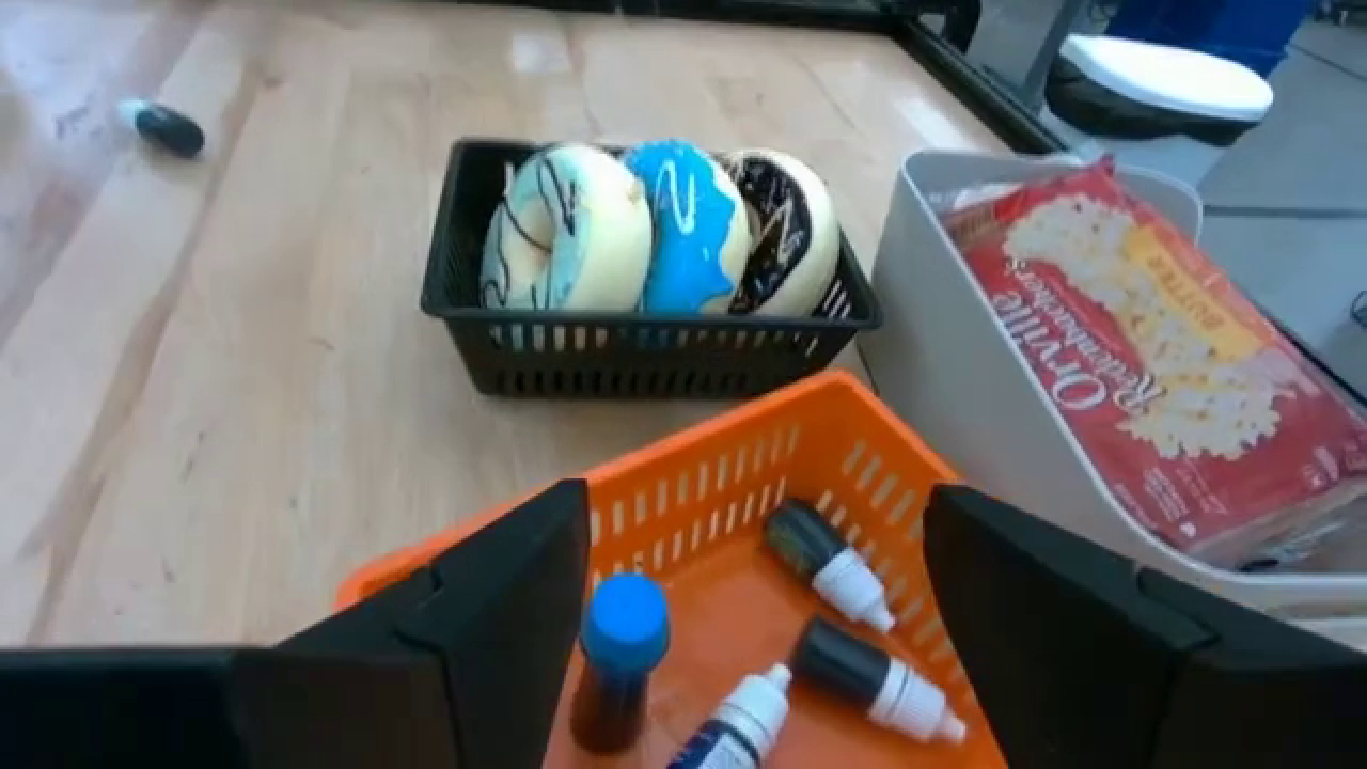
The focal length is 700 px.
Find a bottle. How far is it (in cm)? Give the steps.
Position in the image: (804, 541)
Endpoints: (774, 511), (891, 627)
Apparent size = √((891 − 774)² + (627 − 511)²) = 165 px
Actual size ≈ 4.7 cm
Depth = focal length × actual size / apparent size = 700 × 4.7 / 165 = 19.9 cm
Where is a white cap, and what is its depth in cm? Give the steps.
Position in the image: (752, 708)
Endpoints: (741, 684), (783, 721)
Apparent size = √((783 − 741)² + (721 − 684)²) = 56 px
Actual size ≈ 1.3 cm
Depth = focal length × actual size / apparent size = 700 × 1.3 / 56 = 16.2 cm
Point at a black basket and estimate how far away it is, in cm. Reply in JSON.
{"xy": [539, 353], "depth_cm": 22.8}
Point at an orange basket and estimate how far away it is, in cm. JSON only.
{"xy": [814, 445], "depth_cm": 21.3}
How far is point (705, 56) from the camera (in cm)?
51.0
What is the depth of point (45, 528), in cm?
19.5
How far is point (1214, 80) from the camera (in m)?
1.437
